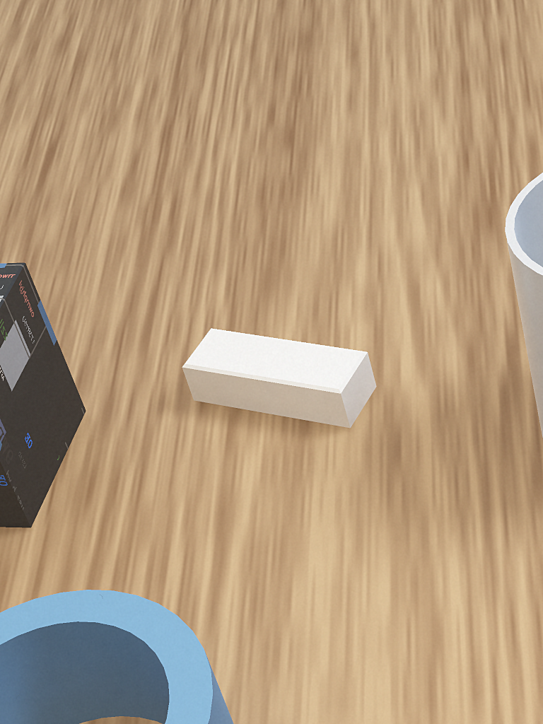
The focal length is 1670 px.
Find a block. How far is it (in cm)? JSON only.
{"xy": [281, 377], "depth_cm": 63.8}
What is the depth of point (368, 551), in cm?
58.6
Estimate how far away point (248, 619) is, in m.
0.574
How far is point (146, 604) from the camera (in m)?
0.524
